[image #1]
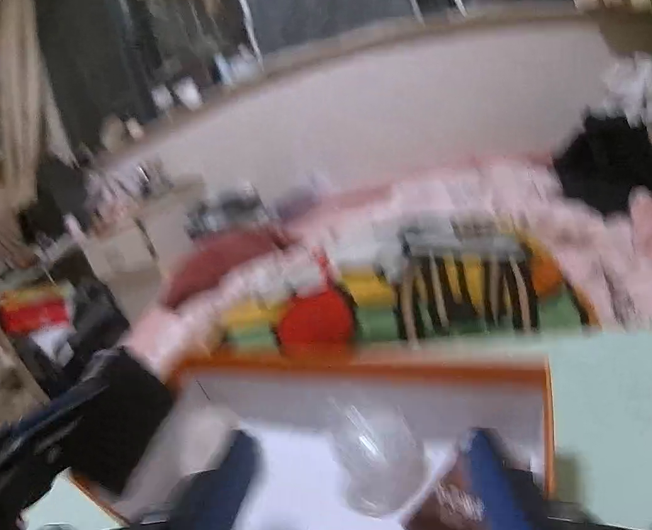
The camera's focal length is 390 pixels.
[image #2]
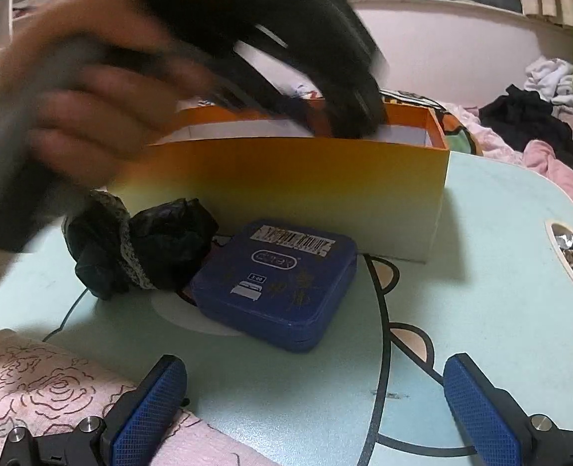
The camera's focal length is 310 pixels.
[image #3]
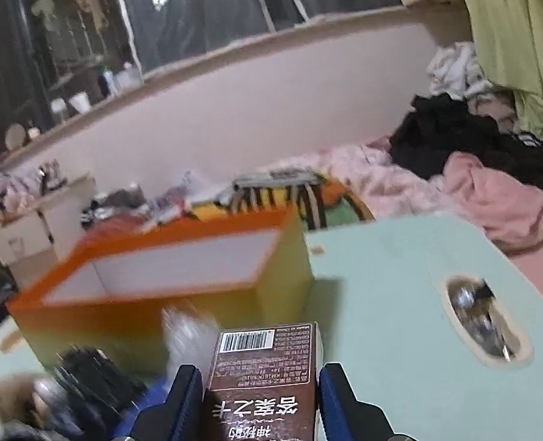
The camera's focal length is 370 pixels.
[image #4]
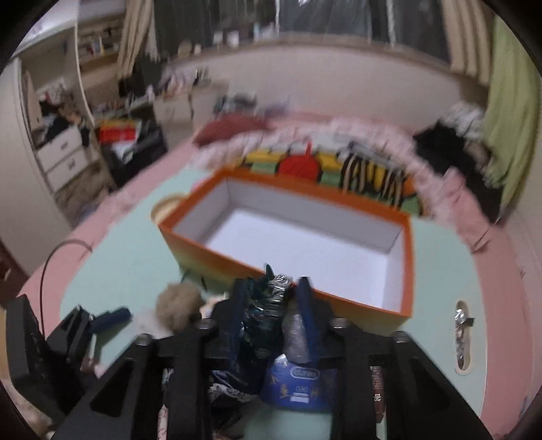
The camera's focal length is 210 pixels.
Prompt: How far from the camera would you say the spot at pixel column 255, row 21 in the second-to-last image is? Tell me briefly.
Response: Roughly 1.4 m.

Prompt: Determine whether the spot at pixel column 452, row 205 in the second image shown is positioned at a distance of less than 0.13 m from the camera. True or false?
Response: false

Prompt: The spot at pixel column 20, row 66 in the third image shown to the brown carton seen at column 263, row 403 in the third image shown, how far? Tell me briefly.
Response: My estimate is 1.9 m.

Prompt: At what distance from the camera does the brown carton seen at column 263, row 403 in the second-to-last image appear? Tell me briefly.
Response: Roughly 0.1 m from the viewpoint.

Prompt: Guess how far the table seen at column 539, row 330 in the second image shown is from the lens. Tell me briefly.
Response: About 0.1 m from the camera.

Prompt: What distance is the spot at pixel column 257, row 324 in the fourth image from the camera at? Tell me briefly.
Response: About 0.1 m from the camera.

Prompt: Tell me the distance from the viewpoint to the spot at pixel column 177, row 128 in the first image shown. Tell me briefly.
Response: I'd say 1.4 m.

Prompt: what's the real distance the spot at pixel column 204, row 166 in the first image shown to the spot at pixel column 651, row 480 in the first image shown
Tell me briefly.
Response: Estimated: 1.6 m.

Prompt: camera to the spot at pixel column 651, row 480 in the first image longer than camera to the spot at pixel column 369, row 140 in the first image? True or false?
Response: false

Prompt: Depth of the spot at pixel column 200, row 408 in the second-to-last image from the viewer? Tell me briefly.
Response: Roughly 0.1 m from the viewpoint.

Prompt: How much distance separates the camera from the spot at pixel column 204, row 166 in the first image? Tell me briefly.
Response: About 1.5 m from the camera.

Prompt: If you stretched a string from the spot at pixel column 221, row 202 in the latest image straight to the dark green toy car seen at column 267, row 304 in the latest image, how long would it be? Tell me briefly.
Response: About 0.2 m, straight-line.

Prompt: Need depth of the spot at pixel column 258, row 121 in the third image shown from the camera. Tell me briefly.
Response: 1.5 m or so.

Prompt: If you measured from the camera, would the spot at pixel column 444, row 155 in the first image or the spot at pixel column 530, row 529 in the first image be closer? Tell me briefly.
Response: The spot at pixel column 530, row 529 in the first image is nearer the lens.

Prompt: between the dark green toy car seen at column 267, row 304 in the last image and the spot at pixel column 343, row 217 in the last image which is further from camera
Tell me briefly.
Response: The more distant is the spot at pixel column 343, row 217 in the last image.

